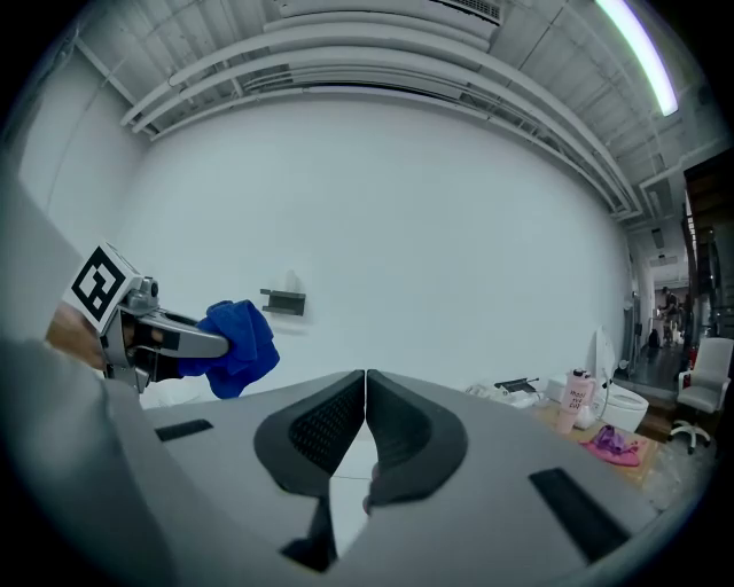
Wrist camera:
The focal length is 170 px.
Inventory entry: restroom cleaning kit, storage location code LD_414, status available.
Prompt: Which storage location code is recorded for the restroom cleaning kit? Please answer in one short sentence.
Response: The recorded storage location code is LD_414.

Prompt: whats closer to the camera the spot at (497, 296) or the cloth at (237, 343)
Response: The cloth at (237, 343)

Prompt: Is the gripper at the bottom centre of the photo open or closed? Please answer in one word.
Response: Closed

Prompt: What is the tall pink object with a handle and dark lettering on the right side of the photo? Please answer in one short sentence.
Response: It is a tumbler with a handle.

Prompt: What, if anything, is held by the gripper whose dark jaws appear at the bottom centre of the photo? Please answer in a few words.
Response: Nothing visible

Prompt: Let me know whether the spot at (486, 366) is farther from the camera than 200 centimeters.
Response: No

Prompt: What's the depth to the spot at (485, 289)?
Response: 74.2 centimeters

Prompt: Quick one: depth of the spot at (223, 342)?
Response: 16.5 centimeters

